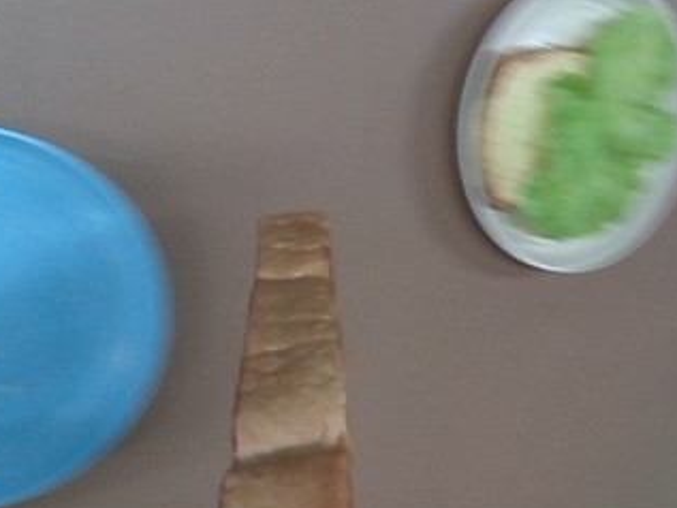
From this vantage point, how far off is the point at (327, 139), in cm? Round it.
About 50 cm.
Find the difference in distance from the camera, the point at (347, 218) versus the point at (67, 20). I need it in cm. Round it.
About 10 cm.
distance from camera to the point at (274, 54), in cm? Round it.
About 48 cm.
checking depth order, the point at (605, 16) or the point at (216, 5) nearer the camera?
The point at (216, 5).
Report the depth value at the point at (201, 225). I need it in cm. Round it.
About 48 cm.
